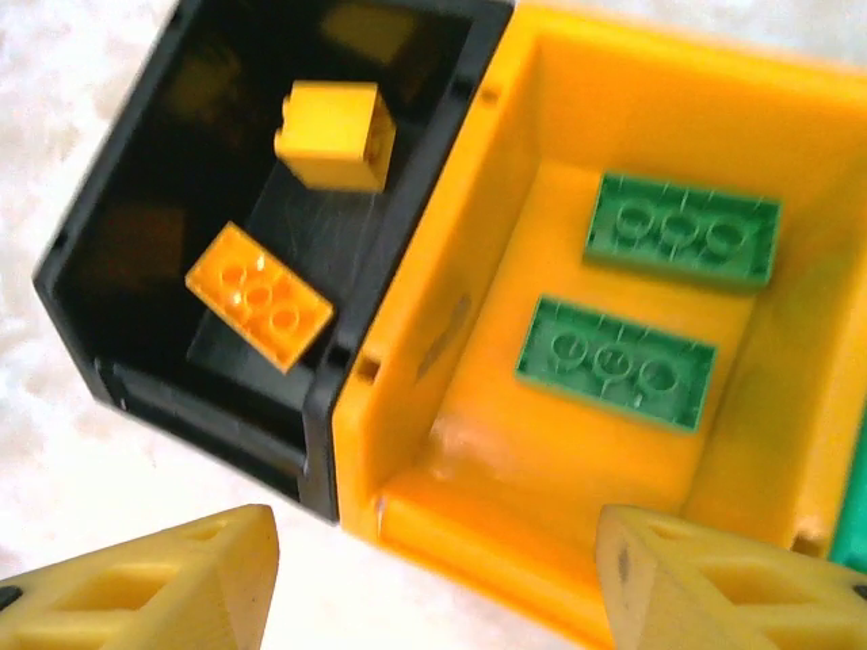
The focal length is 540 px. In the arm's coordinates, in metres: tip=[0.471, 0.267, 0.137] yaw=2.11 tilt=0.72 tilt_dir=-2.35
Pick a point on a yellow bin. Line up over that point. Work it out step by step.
Yellow bin: pixel (477, 473)
Going straight down, the gripper lands at: (502, 493)
Gap right in the picture ≈ -0.009 m
Gap up in the picture ≈ 0.008 m
Picture right, in the arm's axes = (cos(yaw), sin(yaw)) = (cos(2.11), sin(2.11)) = (-0.513, 0.858)
Picture up, in the arm's axes = (-sin(yaw), cos(yaw)) = (-0.858, -0.513)
Move = gap right × picture right + gap up × picture up = -0.009 × (-0.513, 0.858) + 0.008 × (-0.858, -0.513) = (-0.002, -0.012) m
Goal = tip + move = (0.471, 0.267) + (-0.002, -0.012) = (0.469, 0.255) m
Distance to move = √((-0.002)² + (-0.012)²) = 0.012 m
Lined up already (within 0.02 m)? 0.012 < 0.02, so yes
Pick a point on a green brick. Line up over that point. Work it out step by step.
Green brick: pixel (640, 371)
Going straight down, the gripper lands at: (502, 493)
Gap right in the picture ≈ 0.051 m
Gap up in the picture ≈ 0.043 m
Picture right, in the arm's axes = (cos(yaw), sin(yaw)) = (cos(2.11), sin(2.11)) = (-0.513, 0.858)
Picture up, in the arm's axes = (-sin(yaw), cos(yaw)) = (-0.858, -0.513)
Move = gap right × picture right + gap up × picture up = 0.051 × (-0.513, 0.858) + 0.043 × (-0.858, -0.513) = (-0.063, 0.022) m
Goal = tip + move = (0.471, 0.267) + (-0.063, 0.022) = (0.408, 0.289) m
Distance to move = √((-0.063)² + 0.022²) = 0.067 m
Lined up already (within 0.02 m)? 0.067 ≥ 0.02, so no
